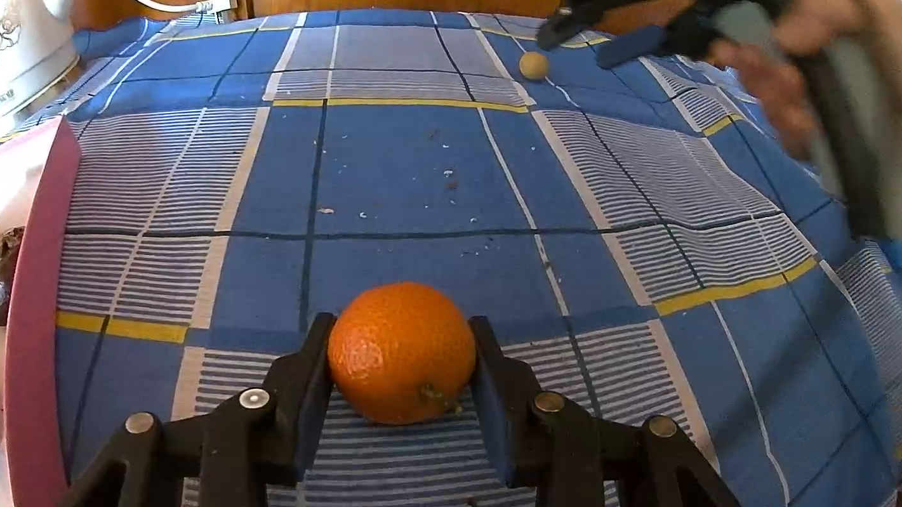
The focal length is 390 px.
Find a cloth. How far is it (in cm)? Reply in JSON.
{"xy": [403, 175], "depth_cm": 18.7}
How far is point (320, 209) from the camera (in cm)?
16.7
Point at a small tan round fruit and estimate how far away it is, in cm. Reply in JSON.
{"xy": [533, 64], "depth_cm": 27.3}
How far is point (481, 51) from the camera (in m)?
0.311
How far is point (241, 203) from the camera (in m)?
0.165
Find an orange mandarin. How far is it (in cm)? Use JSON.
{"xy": [402, 353], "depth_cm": 8.8}
